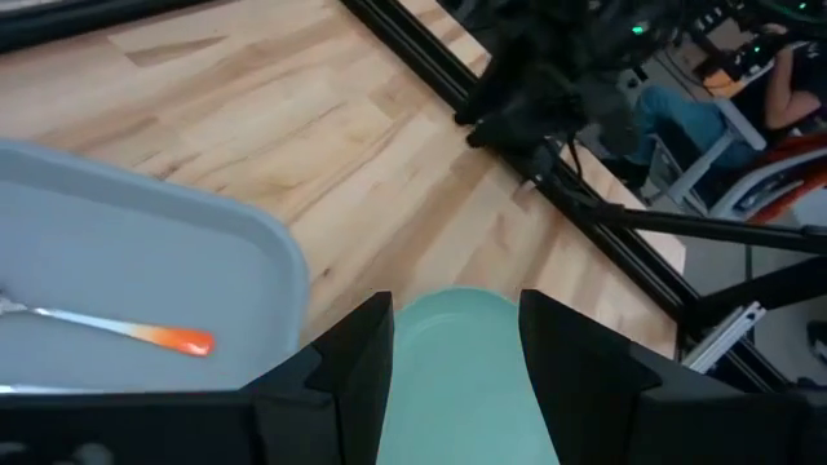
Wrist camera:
### From the camera, how far is the tray at (131, 247)?
30.7 cm

### Work out how far left or right the tray at (131, 247) is from the claw.
left: 22.3 cm

